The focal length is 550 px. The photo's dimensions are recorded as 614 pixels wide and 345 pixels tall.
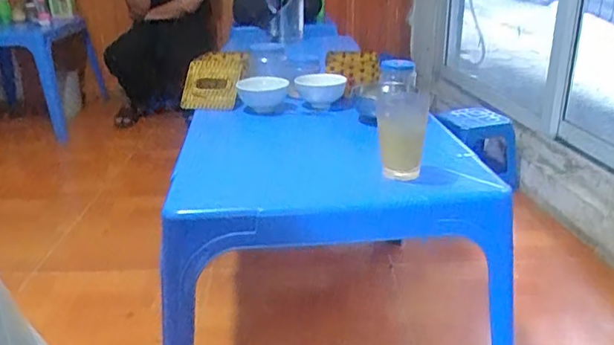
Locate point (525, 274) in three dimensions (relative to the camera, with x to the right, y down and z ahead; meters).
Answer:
(0.578, 0.270, 1.438)

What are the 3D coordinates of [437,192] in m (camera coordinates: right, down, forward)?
(0.186, 0.029, 0.775)

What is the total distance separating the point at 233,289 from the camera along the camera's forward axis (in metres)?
1.40

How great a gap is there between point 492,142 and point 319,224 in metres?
1.31

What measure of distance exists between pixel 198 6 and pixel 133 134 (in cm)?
71.1

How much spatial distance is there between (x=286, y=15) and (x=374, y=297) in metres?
1.07

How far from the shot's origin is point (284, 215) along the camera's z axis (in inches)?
28.94

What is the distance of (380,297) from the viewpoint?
1469 millimetres

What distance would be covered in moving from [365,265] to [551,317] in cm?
48.6

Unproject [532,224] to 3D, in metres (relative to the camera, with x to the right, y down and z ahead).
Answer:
(0.707, 0.162, 1.708)

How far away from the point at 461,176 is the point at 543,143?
3.649 feet

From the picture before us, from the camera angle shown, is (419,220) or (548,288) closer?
(419,220)

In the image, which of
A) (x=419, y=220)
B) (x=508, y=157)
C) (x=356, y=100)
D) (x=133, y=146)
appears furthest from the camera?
(x=133, y=146)

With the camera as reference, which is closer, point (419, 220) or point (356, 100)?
point (419, 220)

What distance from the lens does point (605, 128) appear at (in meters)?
1.98

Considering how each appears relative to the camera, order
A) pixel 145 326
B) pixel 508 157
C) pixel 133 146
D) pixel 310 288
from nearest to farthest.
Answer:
1. pixel 145 326
2. pixel 310 288
3. pixel 508 157
4. pixel 133 146

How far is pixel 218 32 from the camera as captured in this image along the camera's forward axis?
8.692 ft

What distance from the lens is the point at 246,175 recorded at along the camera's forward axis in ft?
3.81

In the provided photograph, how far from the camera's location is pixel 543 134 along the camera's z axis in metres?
1.78

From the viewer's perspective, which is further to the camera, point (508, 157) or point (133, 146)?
point (133, 146)

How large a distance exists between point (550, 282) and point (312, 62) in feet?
2.72

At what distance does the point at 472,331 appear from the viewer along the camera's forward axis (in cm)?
118.8

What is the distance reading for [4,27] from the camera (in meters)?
2.54
